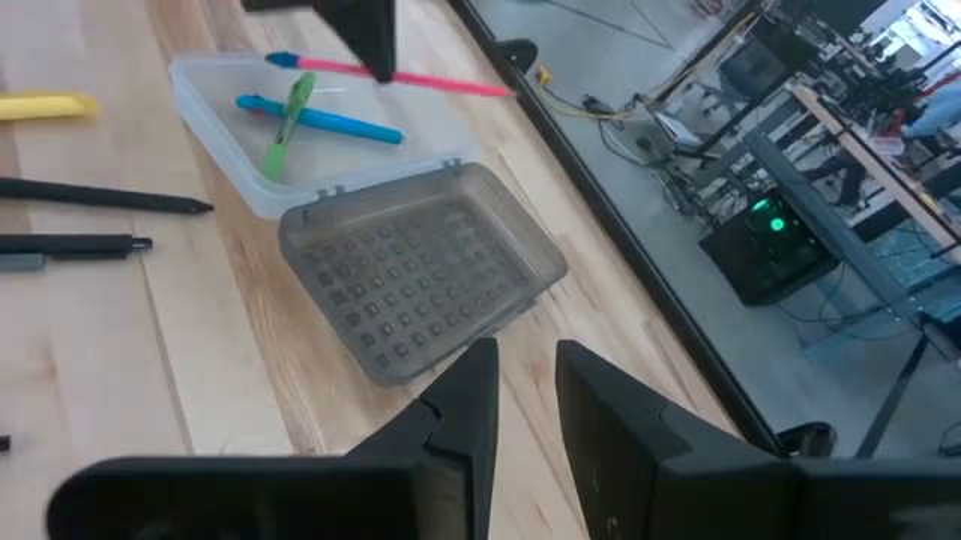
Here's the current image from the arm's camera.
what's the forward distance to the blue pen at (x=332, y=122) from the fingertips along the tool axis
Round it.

32 cm along the approach axis.

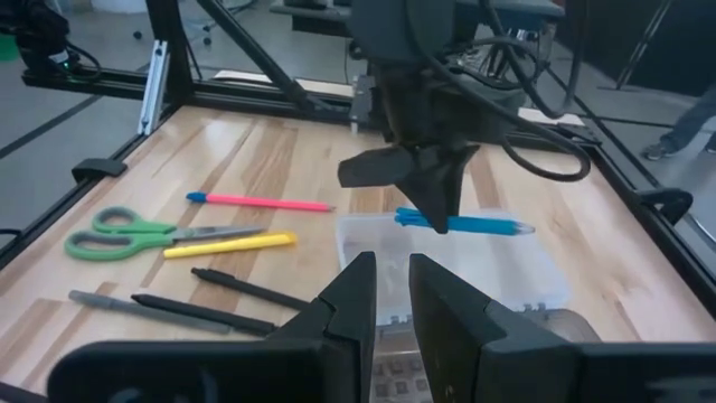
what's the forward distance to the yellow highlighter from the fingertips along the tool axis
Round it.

26 cm along the approach axis.

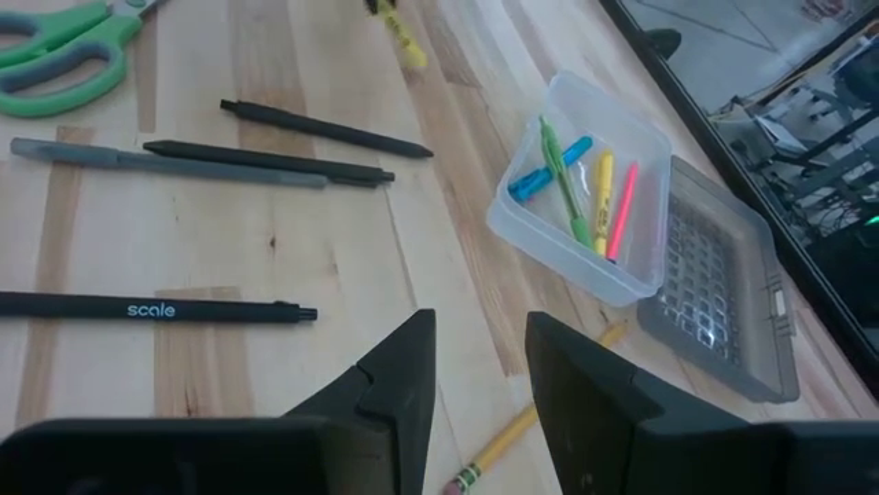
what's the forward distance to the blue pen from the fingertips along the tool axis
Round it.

25 cm along the approach axis.

